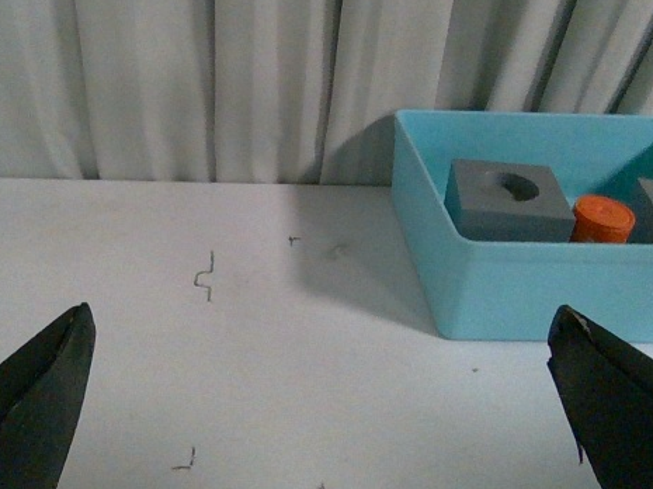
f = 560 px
The gray cube at pixel x=499, y=200 or the box at pixel x=489, y=290 — which is the hand nearer to?
box
Does the end effector need a leftward or rightward shift to align with the orange cylinder?
right
